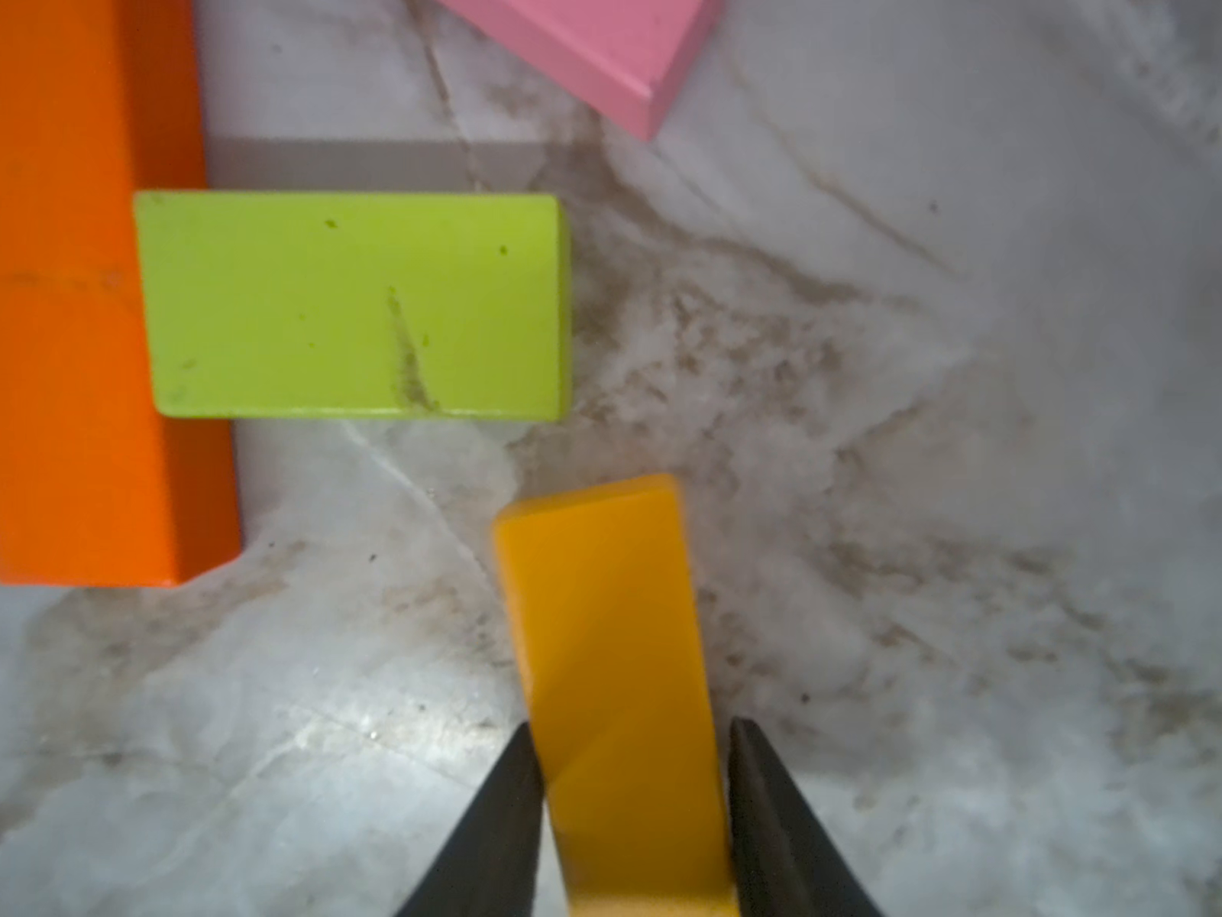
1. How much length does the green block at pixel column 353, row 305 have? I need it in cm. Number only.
6
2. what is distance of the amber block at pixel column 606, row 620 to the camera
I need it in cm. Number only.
8
